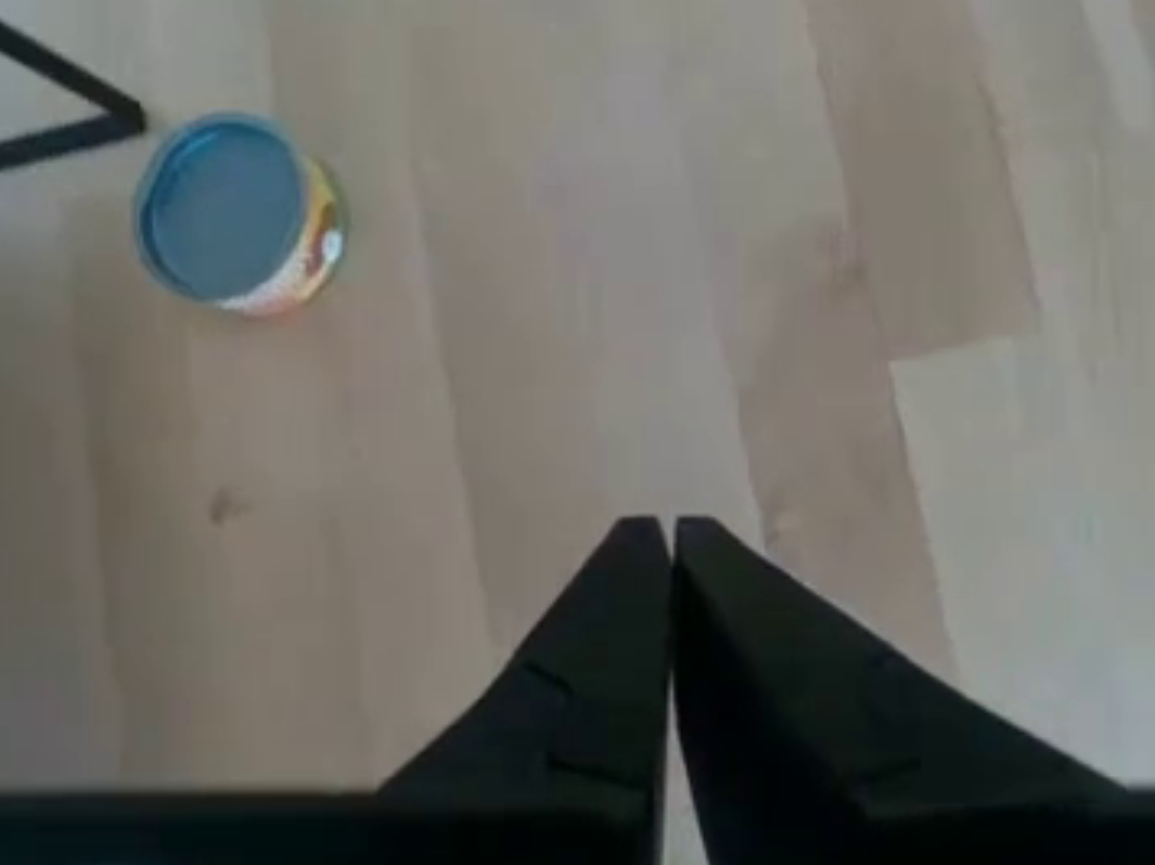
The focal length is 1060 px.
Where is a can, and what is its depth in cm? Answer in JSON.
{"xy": [242, 209], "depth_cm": 35.4}
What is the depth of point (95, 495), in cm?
38.9
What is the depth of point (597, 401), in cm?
34.9
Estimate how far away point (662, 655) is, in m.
0.073
